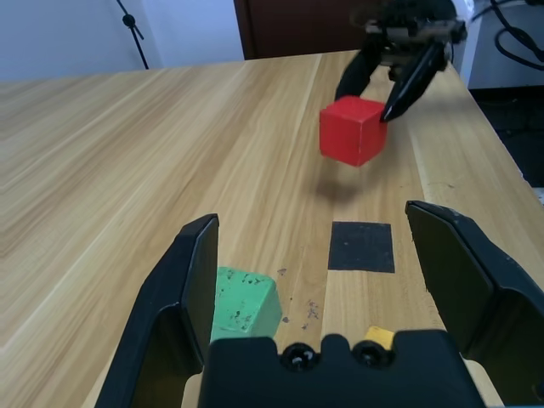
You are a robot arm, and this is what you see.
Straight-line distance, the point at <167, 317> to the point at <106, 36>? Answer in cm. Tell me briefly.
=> That's roughly 191.8 cm.
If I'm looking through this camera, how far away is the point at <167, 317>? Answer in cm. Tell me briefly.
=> Its depth is about 7.8 cm.
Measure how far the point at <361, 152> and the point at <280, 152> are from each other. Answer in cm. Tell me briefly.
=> ~15.8 cm
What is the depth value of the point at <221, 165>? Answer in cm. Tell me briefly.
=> 40.8 cm, roughly.
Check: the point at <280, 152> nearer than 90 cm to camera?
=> Yep
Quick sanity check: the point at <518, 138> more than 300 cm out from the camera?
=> Nope
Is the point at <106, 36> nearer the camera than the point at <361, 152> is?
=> Nope
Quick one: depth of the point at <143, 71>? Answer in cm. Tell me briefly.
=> 78.3 cm.
